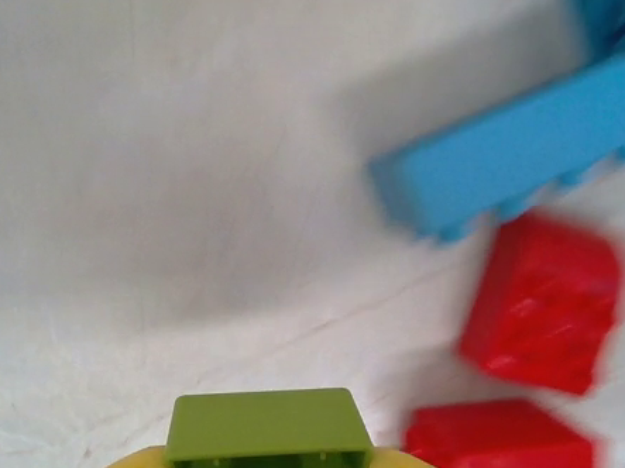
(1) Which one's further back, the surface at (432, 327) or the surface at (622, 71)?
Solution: surface at (432, 327)
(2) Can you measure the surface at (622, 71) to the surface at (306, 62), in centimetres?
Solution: 7.4
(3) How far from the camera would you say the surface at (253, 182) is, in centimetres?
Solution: 15.1
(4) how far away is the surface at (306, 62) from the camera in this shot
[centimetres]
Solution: 15.1
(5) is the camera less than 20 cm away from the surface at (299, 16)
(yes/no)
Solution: yes
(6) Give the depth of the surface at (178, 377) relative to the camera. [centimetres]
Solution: 15.0
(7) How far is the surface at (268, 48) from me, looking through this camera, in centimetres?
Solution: 14.9
